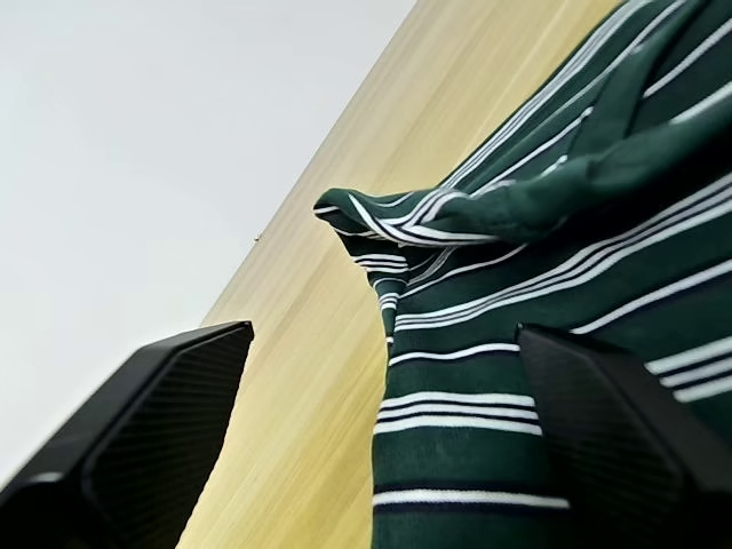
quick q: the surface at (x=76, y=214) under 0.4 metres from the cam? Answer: no
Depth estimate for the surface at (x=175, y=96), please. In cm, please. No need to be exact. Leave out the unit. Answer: 60
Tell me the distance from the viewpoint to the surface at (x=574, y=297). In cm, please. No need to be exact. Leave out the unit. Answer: 8
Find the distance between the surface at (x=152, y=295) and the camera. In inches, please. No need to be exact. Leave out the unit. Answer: 27
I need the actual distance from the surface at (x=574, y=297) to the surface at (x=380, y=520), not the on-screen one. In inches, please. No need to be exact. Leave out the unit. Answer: 3
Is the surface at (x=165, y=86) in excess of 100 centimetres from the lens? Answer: no
